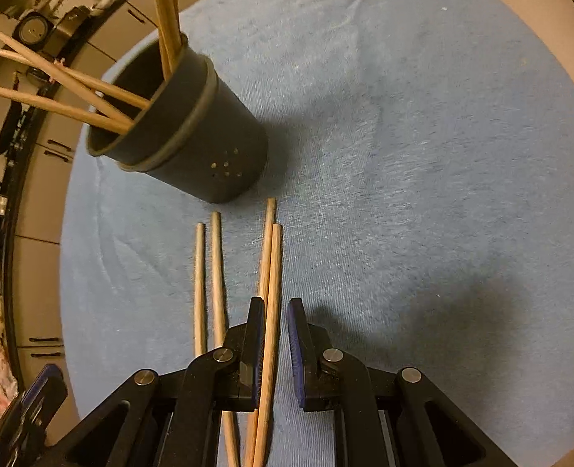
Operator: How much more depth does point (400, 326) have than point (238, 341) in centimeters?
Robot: 3.7
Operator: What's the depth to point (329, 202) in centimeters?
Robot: 15.4
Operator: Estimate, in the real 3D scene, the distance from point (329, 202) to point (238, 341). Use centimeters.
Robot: 9.9
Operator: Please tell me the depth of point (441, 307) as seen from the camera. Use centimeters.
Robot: 11.9
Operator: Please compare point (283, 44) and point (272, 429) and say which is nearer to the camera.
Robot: point (272, 429)
